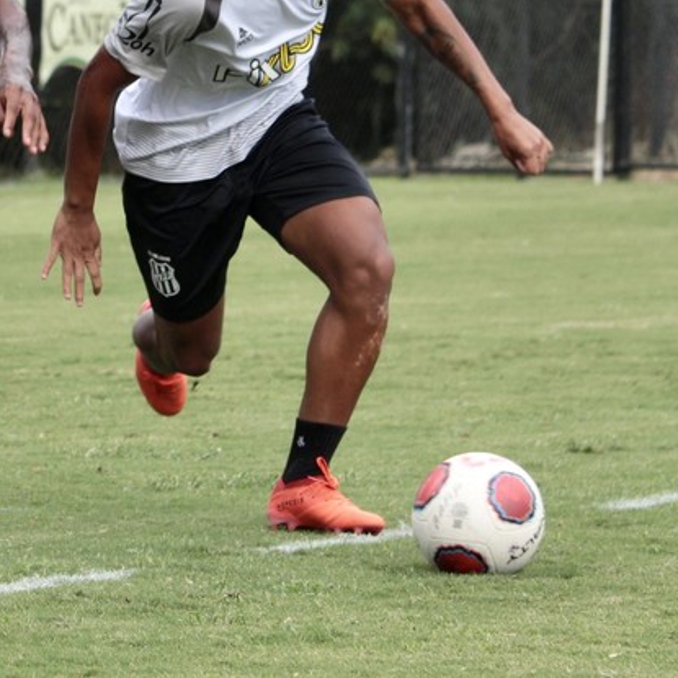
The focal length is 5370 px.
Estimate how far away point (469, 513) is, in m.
11.852
